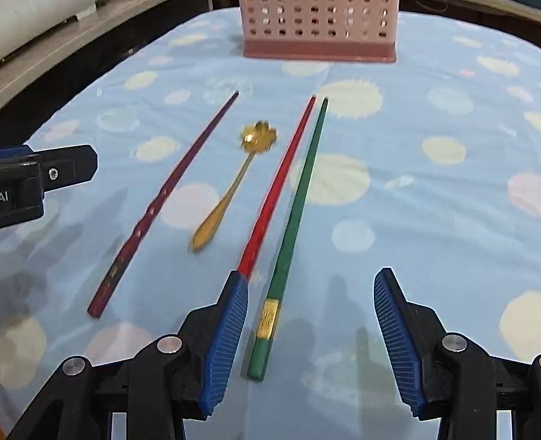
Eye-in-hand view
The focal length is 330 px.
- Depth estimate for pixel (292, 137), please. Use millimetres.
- 255mm
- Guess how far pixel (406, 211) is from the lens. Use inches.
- 7.6in
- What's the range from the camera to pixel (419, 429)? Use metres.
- 0.114m
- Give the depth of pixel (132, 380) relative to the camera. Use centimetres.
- 6.7cm
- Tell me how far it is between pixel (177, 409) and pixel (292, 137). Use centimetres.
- 22.1cm
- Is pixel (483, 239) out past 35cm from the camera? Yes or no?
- No
